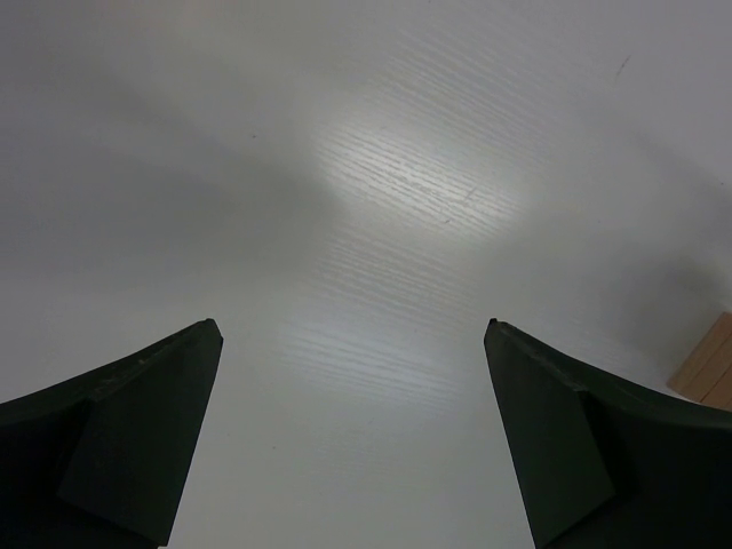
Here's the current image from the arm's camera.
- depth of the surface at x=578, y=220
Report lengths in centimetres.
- Depth: 28.6 centimetres.
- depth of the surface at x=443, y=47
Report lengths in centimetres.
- Depth: 22.8 centimetres.
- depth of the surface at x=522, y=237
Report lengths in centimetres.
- Depth: 28.0 centimetres.
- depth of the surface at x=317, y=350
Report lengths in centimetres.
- Depth: 27.3 centimetres.
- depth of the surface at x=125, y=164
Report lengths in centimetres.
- Depth: 21.1 centimetres.
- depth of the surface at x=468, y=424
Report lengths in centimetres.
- Depth: 32.6 centimetres.
